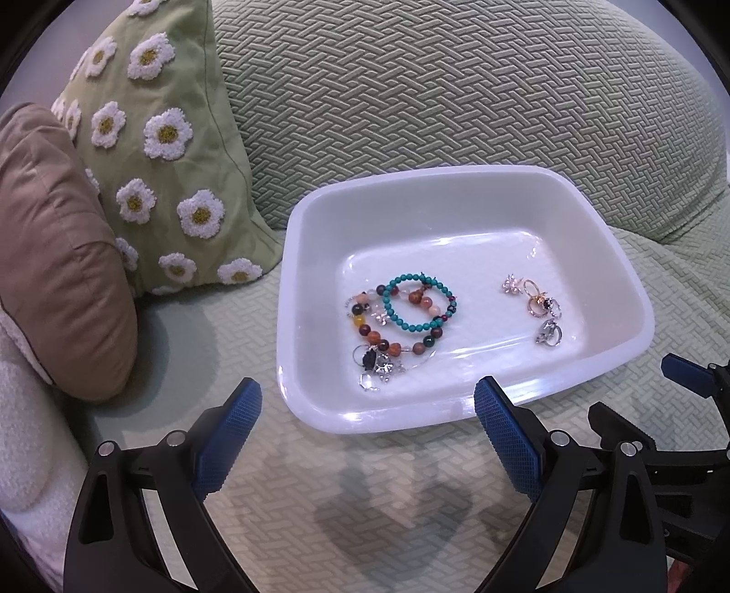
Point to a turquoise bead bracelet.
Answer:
[420,302]

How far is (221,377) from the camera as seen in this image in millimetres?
268

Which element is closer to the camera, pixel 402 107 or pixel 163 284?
pixel 402 107

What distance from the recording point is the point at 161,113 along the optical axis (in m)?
0.15

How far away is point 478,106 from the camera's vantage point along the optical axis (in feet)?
0.67

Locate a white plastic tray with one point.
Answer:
(606, 237)

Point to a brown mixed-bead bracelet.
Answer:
(379,339)

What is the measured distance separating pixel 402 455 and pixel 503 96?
0.34 metres

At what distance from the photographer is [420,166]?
25.8 cm

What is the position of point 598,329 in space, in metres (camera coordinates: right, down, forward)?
(0.216, 0.016, 0.187)

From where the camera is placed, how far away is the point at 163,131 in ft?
0.54

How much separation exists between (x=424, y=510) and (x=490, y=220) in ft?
0.93

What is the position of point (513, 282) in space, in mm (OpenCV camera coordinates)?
(143, -28, 237)

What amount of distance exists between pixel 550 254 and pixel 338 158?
24.2 centimetres

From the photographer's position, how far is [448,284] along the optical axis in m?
0.26

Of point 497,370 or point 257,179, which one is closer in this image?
point 497,370

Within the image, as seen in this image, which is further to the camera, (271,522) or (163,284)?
(163,284)

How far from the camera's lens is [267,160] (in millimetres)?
259

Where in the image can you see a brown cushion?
[54, 255]

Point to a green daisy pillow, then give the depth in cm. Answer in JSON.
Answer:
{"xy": [160, 137], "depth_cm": 16.4}

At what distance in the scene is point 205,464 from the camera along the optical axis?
0.209 ft

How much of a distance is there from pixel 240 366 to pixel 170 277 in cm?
13.6
